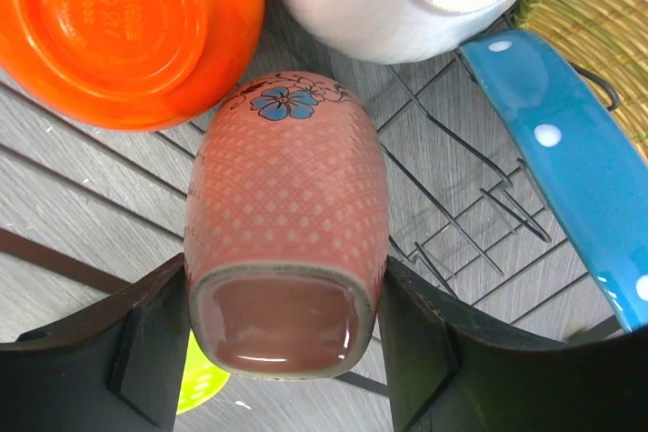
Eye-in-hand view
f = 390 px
Question: To drop the blue plate seen at (608, 200) out of the shot soonest, which way should the camera pan, left or right? Format: JSON
Answer: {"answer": "left"}

Question: To centre the blue plate seen at (608, 200) in the photo, should the camera be panned left or right? Format: JSON
Answer: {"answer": "right"}

